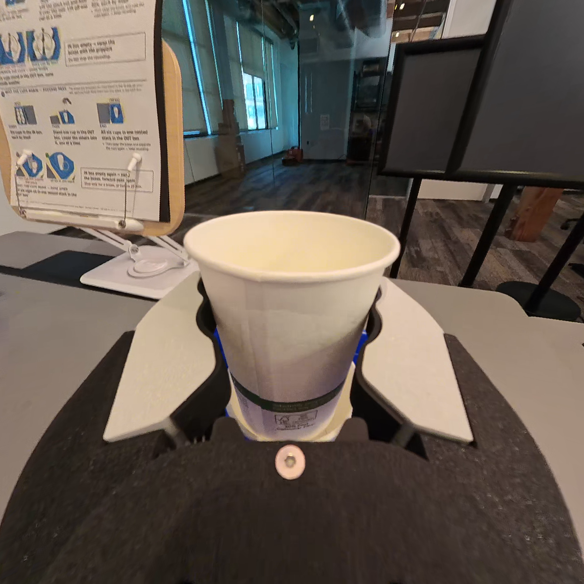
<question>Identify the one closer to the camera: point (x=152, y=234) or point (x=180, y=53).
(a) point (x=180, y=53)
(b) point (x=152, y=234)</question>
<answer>b</answer>
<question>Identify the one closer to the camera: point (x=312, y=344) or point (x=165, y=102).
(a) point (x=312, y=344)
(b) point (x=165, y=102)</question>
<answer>a</answer>
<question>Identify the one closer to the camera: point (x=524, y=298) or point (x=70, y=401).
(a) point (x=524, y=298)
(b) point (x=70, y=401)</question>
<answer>b</answer>
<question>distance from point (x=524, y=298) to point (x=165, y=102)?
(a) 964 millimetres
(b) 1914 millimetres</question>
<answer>b</answer>
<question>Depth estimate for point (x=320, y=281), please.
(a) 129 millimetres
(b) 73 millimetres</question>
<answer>b</answer>
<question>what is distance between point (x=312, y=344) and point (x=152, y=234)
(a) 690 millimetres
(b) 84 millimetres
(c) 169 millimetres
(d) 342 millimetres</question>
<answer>d</answer>
